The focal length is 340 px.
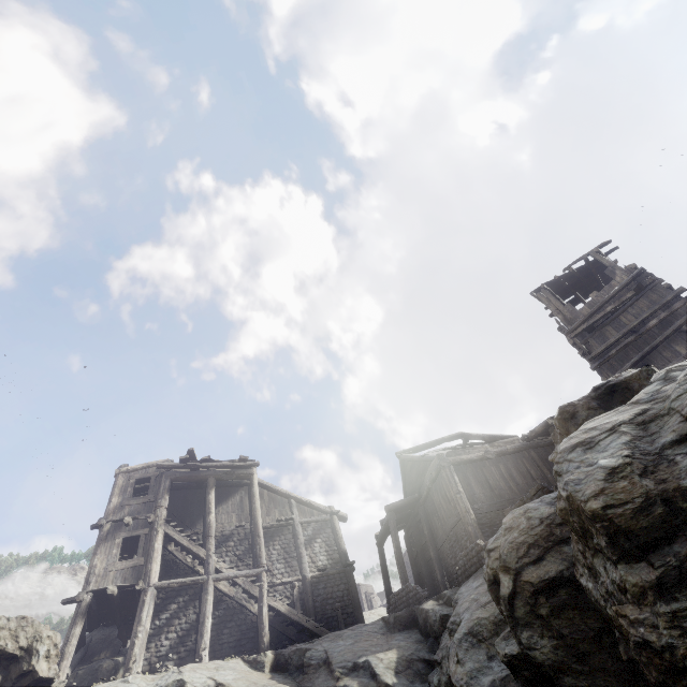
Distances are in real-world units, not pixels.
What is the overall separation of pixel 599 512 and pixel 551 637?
2.90 meters

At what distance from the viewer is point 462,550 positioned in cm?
1581

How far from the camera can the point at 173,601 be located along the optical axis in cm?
1592

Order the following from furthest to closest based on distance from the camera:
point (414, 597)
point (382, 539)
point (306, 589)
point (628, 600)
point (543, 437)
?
point (382, 539) → point (543, 437) → point (306, 589) → point (414, 597) → point (628, 600)

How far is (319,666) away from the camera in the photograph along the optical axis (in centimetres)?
1212

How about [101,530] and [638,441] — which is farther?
[101,530]

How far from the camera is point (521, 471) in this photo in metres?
17.3

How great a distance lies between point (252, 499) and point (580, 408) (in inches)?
667

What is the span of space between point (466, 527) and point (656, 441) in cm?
1345

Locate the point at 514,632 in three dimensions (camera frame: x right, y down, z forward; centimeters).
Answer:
(262, 442, 525)

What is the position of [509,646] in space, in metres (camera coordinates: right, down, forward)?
(2.65, 4.85, 5.49)

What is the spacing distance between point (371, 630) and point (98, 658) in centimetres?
1112

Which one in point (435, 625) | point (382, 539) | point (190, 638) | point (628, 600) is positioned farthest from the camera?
point (382, 539)

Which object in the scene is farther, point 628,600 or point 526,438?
point 526,438

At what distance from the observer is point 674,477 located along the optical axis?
3275 mm

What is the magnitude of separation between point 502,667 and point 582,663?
3158 millimetres

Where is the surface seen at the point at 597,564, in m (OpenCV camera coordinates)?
(2.86, 2.48, 3.86)

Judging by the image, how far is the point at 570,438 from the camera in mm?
4766

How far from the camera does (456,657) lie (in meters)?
7.90

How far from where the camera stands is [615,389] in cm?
577

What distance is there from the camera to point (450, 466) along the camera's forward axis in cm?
1706

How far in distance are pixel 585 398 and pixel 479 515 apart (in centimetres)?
1174
